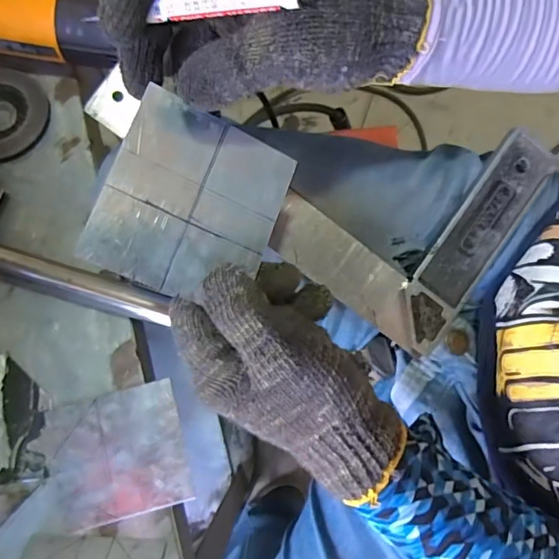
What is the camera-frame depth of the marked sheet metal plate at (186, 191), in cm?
26.5
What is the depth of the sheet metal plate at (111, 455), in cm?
37.6
